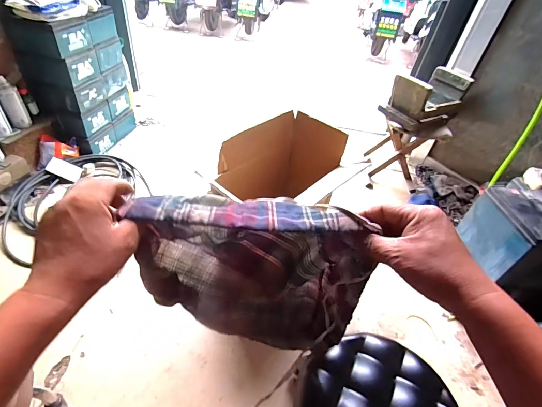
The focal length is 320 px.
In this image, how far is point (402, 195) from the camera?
1.275m

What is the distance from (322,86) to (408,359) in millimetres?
2071

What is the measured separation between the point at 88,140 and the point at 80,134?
1.20 inches

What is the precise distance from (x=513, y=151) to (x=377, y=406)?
2.317 ft

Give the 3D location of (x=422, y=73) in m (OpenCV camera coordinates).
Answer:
(0.664, -0.574, 1.430)

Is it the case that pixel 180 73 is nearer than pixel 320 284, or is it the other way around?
pixel 320 284

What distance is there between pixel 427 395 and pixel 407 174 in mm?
952

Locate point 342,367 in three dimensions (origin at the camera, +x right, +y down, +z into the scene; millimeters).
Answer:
(128, 300, 584)

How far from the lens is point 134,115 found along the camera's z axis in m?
1.471

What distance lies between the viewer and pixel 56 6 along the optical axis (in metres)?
0.953

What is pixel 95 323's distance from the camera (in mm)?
775

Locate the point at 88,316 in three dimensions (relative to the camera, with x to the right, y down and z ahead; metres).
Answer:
(-0.467, 0.288, 0.778)

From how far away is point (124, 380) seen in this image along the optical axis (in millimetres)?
697

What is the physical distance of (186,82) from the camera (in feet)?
7.092

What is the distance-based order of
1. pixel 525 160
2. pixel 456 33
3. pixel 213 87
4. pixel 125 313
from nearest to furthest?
pixel 125 313 < pixel 525 160 < pixel 456 33 < pixel 213 87

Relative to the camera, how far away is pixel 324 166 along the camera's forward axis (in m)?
0.873

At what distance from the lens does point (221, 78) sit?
91.12 inches

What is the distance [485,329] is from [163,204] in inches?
13.03

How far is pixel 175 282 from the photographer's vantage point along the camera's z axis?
44.9 cm

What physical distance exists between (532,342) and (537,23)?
3.710 feet

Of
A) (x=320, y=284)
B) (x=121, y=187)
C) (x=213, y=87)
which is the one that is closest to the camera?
(x=121, y=187)

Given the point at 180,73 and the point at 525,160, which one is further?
the point at 180,73

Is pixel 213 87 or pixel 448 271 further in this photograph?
pixel 213 87
